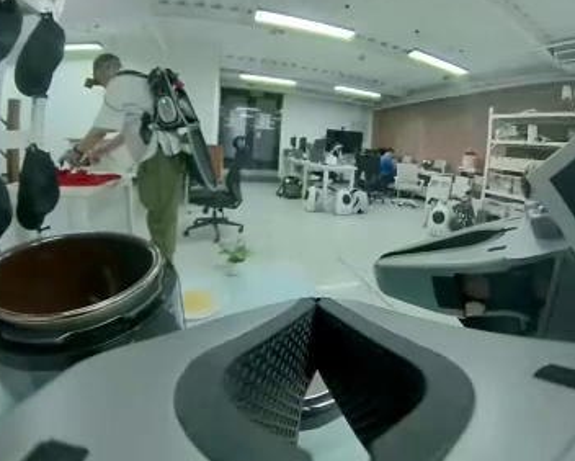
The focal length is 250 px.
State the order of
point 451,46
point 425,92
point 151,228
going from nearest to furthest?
1. point 151,228
2. point 451,46
3. point 425,92

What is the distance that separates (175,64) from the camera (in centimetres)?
357.1

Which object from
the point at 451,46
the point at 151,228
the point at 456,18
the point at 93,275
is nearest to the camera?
the point at 93,275

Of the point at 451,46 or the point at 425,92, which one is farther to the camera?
the point at 425,92

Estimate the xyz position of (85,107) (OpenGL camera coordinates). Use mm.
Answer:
(-3133, 1686, -2923)

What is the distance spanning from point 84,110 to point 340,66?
4643 millimetres

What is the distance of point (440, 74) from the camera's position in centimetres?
364.6

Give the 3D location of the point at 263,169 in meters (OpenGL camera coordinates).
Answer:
(-0.515, 1.278, -5.108)

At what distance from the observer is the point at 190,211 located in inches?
137.72

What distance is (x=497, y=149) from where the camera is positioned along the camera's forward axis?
311.8 centimetres

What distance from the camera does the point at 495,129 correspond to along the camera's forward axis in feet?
10.068

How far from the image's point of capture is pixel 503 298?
95 mm

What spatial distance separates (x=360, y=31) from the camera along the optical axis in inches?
109.92

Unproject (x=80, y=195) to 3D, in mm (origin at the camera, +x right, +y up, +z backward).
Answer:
(-1052, 128, -1073)

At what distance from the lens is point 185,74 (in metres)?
3.710

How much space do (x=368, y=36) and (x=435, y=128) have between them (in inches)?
99.16

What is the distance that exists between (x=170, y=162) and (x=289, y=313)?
4.727 ft

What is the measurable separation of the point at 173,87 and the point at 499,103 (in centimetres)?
509.5

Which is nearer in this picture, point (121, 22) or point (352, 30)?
point (352, 30)

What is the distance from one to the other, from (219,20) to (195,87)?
152.5 cm

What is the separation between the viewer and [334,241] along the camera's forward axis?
9.394 feet

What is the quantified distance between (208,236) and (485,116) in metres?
5.037

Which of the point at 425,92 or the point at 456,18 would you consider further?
the point at 425,92
